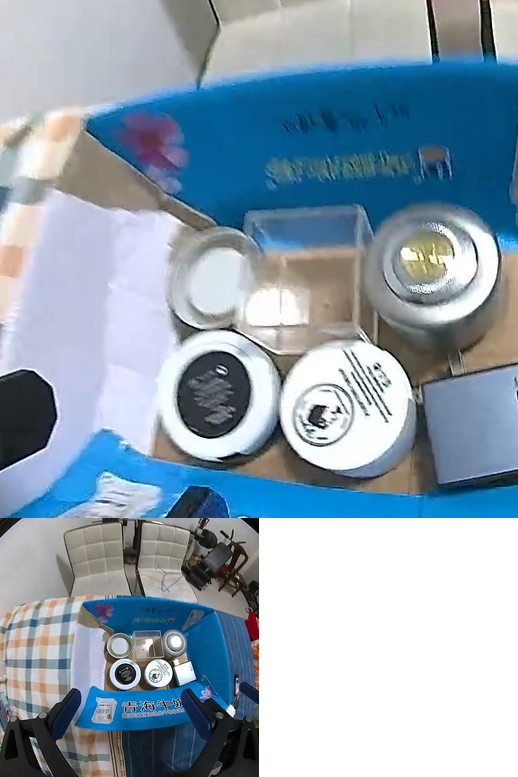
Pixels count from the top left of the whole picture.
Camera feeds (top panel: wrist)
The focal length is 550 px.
[INFO] the grey rectangular charger block seen at (489, 426) depth value (mm): 229
[INFO] pixel (29, 217) camera depth (mm): 491
[INFO] depth excess of pixel (67, 87) over pixel (11, 166) (mm): 381
